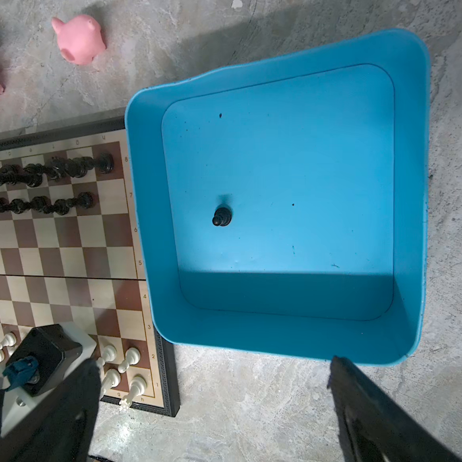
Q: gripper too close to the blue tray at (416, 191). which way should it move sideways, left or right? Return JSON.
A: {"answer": "left"}
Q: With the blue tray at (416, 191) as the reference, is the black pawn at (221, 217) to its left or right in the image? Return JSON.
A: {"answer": "left"}
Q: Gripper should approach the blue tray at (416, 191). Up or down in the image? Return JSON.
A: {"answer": "up"}
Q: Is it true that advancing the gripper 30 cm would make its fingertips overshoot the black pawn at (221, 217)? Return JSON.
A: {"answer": true}
